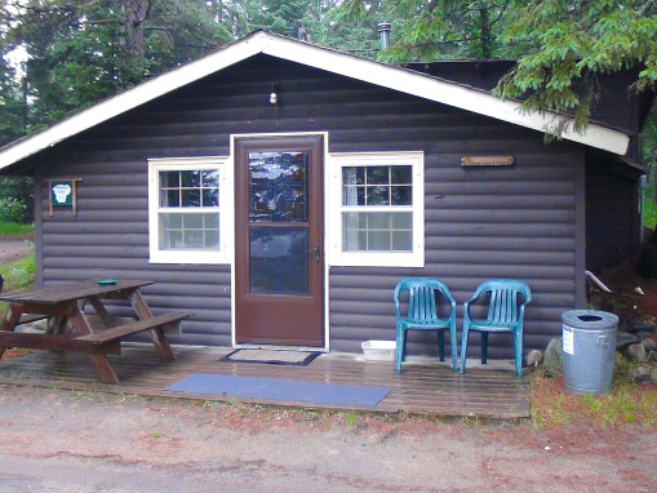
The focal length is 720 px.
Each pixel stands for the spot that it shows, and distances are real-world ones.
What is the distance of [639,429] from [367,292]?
296 cm

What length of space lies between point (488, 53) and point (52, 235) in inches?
314

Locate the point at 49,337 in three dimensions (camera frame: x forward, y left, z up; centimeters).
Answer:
(673, 258, -84)

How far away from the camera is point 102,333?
668 centimetres

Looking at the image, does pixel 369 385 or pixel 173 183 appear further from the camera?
pixel 173 183

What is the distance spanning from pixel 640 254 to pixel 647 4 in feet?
18.4

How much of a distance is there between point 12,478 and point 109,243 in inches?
153

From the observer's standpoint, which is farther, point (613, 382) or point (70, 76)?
point (70, 76)

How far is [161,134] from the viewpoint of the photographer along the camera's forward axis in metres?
8.04

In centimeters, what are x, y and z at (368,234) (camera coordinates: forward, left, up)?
(746, -42, 13)

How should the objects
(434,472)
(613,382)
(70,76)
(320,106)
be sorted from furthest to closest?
1. (70,76)
2. (320,106)
3. (613,382)
4. (434,472)

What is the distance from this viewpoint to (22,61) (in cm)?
2049

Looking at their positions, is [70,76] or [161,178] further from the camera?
[70,76]

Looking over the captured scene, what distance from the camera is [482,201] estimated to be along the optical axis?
7.11 meters

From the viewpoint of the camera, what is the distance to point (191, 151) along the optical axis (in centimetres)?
794

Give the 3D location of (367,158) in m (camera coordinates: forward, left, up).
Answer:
(7.38, -0.40, 0.91)

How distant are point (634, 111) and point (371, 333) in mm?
4072

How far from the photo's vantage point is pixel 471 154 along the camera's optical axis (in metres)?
7.10

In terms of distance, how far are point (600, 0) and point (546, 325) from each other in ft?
10.9

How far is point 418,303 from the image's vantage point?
707cm

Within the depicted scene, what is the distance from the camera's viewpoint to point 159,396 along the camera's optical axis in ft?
20.7

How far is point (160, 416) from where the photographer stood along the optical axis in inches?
235

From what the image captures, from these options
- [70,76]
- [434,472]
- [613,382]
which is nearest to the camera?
[434,472]
